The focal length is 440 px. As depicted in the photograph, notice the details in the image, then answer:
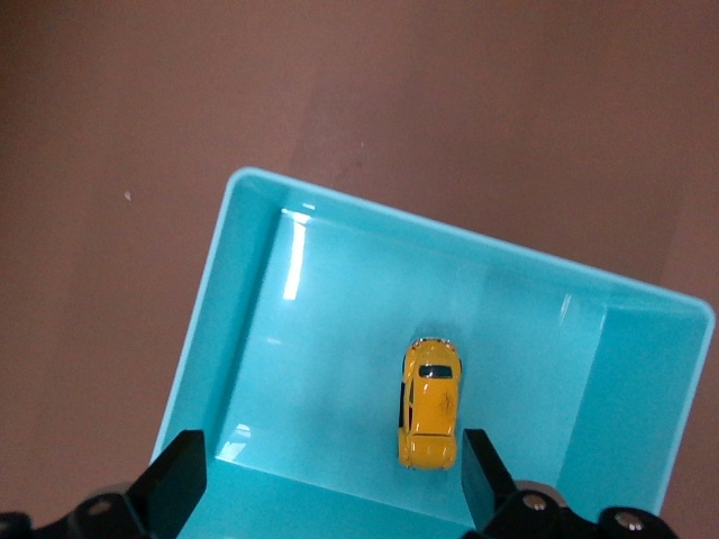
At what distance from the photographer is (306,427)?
1.192 feet

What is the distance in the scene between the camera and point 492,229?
1.198ft

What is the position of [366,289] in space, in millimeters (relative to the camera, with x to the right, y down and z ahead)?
(3, 12, 360)

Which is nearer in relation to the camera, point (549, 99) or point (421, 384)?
point (421, 384)

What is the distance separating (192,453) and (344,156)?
0.28 meters

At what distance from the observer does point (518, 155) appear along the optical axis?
1.199ft

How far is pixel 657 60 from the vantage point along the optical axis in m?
0.37

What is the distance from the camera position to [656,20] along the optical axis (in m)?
0.37

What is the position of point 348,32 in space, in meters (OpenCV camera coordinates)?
(-0.012, -0.202, 0.361)

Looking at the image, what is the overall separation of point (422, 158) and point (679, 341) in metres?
0.23

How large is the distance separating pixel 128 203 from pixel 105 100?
0.09 metres

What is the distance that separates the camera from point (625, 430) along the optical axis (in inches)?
12.60

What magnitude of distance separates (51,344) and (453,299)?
0.34 metres

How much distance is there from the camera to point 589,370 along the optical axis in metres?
0.37

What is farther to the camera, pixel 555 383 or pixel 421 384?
pixel 555 383

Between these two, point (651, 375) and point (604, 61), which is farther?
point (604, 61)

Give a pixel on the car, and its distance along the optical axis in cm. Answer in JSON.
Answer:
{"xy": [430, 404], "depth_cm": 32.0}

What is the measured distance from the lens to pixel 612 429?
1.084ft
